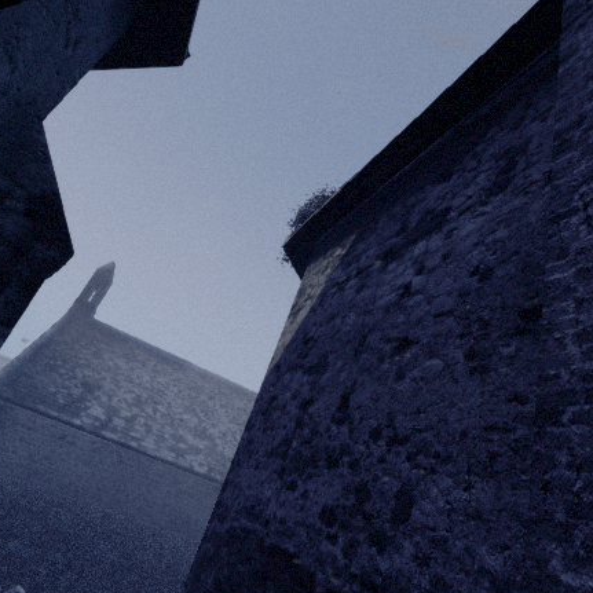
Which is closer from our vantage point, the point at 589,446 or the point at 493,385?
the point at 589,446

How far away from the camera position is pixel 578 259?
1.89 m

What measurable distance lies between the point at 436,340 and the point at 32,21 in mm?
4237

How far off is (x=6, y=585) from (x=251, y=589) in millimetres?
5644

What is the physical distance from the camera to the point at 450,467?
3054 millimetres

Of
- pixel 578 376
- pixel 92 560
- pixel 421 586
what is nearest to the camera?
pixel 578 376

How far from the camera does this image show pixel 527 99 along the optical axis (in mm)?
4056

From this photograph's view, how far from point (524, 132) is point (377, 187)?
306 centimetres

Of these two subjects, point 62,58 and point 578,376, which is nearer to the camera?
point 578,376

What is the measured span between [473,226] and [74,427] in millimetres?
23902

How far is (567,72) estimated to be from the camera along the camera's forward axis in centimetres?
255

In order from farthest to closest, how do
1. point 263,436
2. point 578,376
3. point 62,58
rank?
point 263,436, point 62,58, point 578,376

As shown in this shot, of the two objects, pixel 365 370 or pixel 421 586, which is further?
pixel 365 370

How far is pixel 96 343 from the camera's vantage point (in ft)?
94.4

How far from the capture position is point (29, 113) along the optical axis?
4.07 m

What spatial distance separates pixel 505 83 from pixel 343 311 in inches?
130

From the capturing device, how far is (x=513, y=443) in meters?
2.69

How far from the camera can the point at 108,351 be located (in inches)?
1130

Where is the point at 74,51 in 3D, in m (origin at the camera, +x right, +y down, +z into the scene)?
(-2.26, -2.52, 4.34)

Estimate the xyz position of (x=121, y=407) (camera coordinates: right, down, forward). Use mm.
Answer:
(-9651, 6031, 25537)

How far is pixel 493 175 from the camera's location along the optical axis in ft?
13.2

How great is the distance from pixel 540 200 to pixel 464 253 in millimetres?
788

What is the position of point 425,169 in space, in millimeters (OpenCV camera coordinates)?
(1681, -1654, 5509)
